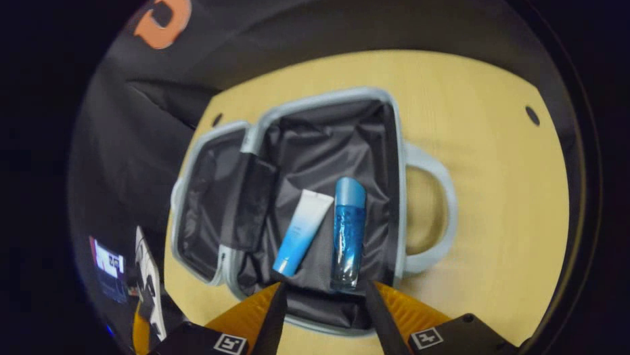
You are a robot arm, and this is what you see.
Depth check: is point <359, 107> in front of point <137, 276> from the camera's point of view?

yes

Point <395, 316> — depth in inches? Round it. Number only.

3

Next: point <268, 126> or point <365, 118>, which is closer to the camera?

point <365, 118>

Please determine how far apart point <195, 72> and point <203, 183> are. Measure in inches. Round it. Number only.

14

